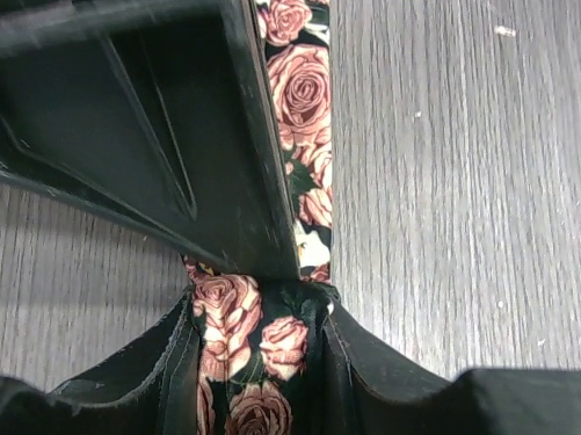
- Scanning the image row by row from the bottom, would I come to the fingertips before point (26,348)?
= no
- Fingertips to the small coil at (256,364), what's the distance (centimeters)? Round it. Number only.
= 5
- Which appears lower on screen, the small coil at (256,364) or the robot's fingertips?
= the small coil at (256,364)
